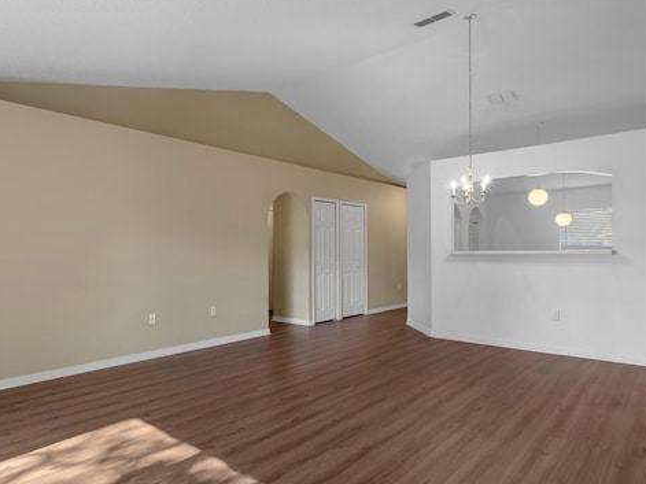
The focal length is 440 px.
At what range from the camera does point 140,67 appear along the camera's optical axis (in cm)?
402

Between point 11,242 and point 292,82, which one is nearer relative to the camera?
point 11,242

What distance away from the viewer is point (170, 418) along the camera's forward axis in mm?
3198

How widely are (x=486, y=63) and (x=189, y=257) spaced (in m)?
4.17

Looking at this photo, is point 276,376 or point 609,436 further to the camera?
point 276,376

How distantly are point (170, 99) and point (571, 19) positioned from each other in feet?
13.5

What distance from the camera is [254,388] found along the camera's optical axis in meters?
3.92

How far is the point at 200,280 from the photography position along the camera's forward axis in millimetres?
5674

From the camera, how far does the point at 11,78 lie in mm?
3880

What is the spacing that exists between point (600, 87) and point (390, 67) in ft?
7.74

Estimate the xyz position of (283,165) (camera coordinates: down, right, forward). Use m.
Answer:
(-1.20, -0.63, 6.89)

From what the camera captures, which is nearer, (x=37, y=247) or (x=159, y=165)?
(x=37, y=247)

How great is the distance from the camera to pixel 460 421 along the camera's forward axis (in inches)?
125

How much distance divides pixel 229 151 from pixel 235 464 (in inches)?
176

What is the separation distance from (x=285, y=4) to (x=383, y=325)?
5.24 meters

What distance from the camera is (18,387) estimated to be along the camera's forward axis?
12.8 feet

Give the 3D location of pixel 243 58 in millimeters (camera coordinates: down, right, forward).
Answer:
(-1748, -761, 4196)

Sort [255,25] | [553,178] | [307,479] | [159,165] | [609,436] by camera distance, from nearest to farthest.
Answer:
[307,479] < [609,436] < [255,25] < [159,165] < [553,178]

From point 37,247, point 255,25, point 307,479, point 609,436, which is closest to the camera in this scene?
point 307,479

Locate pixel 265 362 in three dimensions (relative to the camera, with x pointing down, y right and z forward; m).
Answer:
(1.35, -0.65, 4.88)

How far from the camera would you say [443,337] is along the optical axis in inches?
240

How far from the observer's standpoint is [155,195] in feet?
17.0

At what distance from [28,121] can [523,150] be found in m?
5.46
